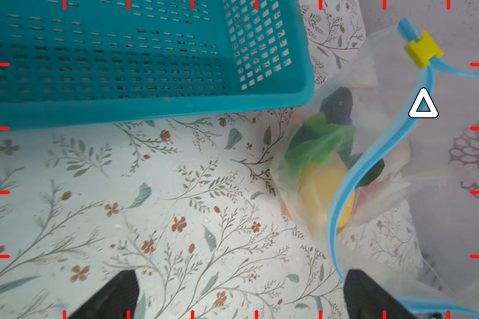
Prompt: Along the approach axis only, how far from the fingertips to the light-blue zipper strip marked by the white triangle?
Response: 6 cm.

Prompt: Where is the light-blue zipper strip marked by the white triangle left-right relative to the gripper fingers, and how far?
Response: 10 cm right.

